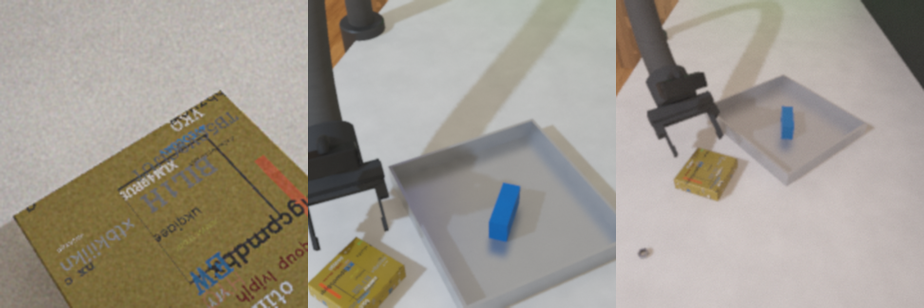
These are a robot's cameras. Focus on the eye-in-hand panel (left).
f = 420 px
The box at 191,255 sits 0.122 m from the camera.
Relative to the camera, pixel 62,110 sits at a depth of 0.190 m.
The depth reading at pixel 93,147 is 0.177 m.
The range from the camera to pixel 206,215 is 0.129 m.
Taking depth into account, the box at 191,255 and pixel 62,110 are 0.097 m apart.
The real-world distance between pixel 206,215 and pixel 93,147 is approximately 0.067 m.
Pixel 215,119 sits 0.149 m from the camera.
